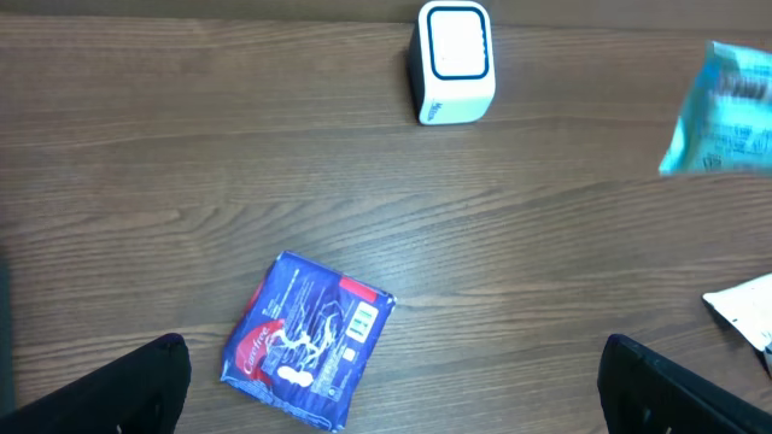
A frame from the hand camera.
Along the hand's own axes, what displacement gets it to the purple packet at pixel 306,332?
It's 7.1 centimeters left, 16.9 centimeters down and 19.4 centimeters forward.
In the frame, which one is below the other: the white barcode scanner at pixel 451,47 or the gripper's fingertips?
In the frame, the gripper's fingertips are below the white barcode scanner at pixel 451,47.
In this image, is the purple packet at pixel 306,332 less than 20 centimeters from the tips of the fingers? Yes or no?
No.
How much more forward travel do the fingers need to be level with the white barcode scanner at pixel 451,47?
Roughly 41.9 centimeters.
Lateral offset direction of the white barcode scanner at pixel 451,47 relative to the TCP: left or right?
Right, as far as I can tell.
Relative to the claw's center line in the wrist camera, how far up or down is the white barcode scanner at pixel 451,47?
Go 5.1 centimeters up.
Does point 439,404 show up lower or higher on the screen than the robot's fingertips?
Point 439,404 is lower in the shot.
